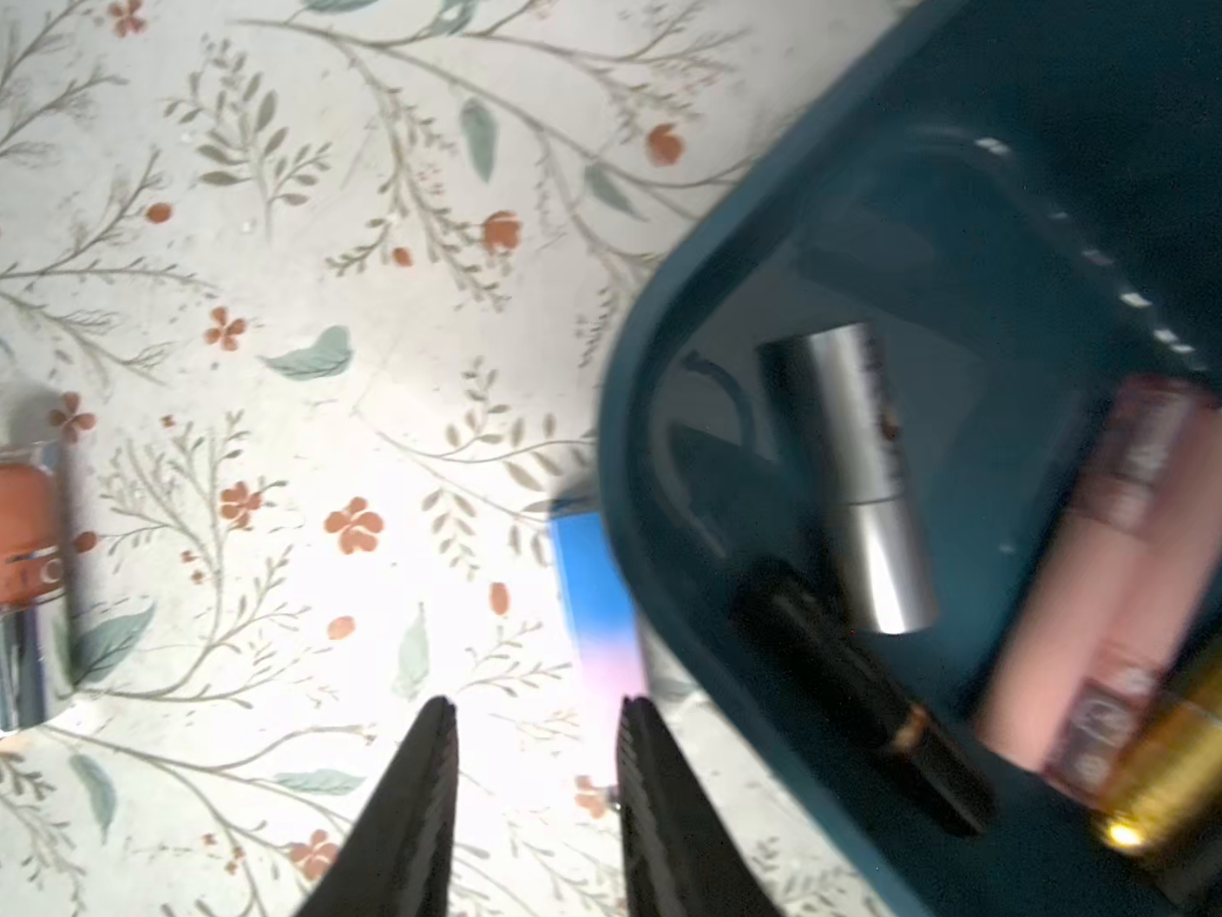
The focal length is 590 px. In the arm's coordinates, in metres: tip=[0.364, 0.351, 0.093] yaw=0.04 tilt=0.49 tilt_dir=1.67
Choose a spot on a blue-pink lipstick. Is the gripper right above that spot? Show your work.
Blue-pink lipstick: at (596, 602)
Where the gripper would land: (558, 611)
Offset right in the picture ≈ 0.010 m
Offset up in the picture ≈ 0.003 m
Picture right, in the arm's axes = (cos(yaw), sin(yaw)) = (cos(0.04), sin(0.04)) = (0.999, 0.040)
Picture up, in the arm's axes = (-sin(yaw), cos(yaw)) = (-0.040, 0.999)
Move = offset right * picture right + offset up * picture up = 0.010 * (0.999, 0.040) + 0.003 * (-0.040, 0.999) = (0.010, 0.003) m
Goal = tip + move = (0.364, 0.351) + (0.010, 0.003) = (0.374, 0.354) m
Length of the move = sqrt(0.010^2 + 0.003^2) = 0.010 m
Lined up (within 0.02 m)? 0.010 < 0.02, so yes
